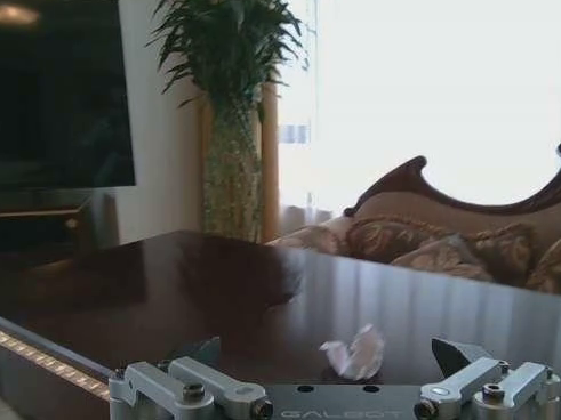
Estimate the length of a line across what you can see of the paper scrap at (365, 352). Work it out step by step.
Physical size ≈ 5.6 cm
Edges: (331, 367), (384, 345)
Apparent size = √((384 − 331)² + (367 − 345)²) = 57 px
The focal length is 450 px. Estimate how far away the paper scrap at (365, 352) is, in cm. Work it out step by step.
Depth = focal length × physical size / apparent size = 450 × 5.6 / 57 = 44.2 cm
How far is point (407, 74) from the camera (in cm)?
239.4
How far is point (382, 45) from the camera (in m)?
2.431
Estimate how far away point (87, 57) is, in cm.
218.9
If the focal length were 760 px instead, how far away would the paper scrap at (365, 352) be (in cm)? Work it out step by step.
Depth = focal length × physical size / apparent size = 760 × 5.6 / 57 = 74.7 cm
